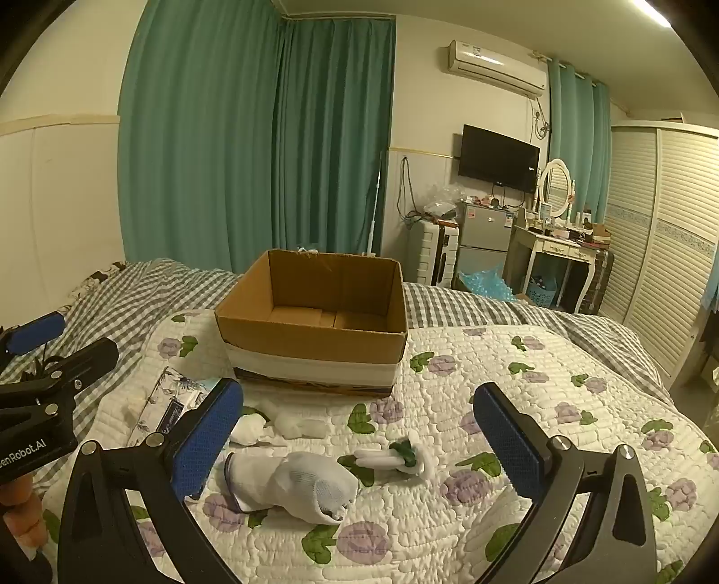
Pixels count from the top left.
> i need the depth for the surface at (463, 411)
approximately 31 cm
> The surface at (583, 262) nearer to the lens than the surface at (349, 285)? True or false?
false
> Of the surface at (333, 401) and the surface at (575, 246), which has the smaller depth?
the surface at (333, 401)
